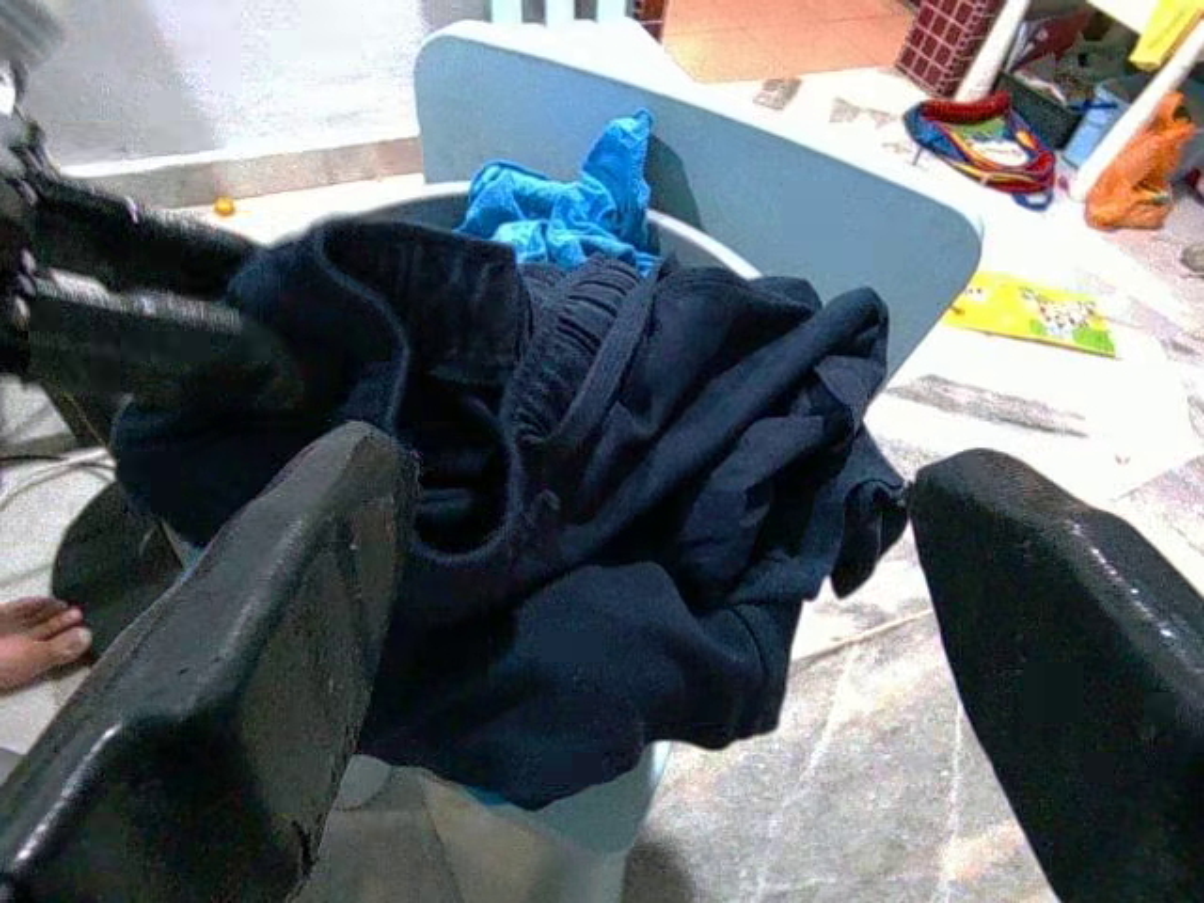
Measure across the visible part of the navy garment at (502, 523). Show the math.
Real size ≈ 20.6 cm
Opposite edges: (465, 783), (539, 268)
Size in pixels = √((539 − 465)² + (783 − 268)²) = 520 px
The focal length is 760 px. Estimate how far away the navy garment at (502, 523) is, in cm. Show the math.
Depth = focal length × real size ÷ size in pixels = 760 × 20.6 ÷ 520 = 30.1 cm
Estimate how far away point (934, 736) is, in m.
0.845
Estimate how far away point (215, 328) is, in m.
0.195
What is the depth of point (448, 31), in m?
0.465
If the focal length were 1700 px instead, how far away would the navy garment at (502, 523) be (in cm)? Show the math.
Depth = focal length × real size ÷ size in pixels = 1700 × 20.6 ÷ 520 = 67.3 cm
